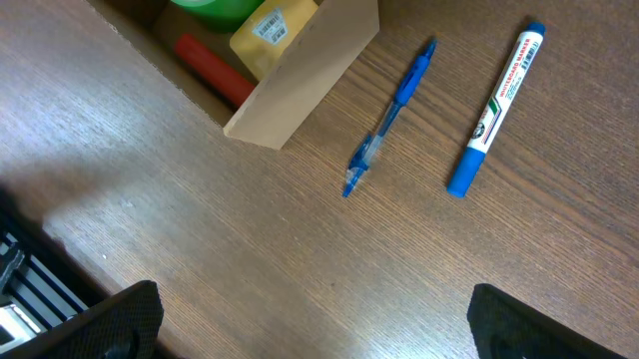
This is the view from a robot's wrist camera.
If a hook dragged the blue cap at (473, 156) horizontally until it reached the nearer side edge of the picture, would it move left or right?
Right.
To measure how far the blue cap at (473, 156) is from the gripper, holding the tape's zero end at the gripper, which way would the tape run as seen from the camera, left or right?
Right.
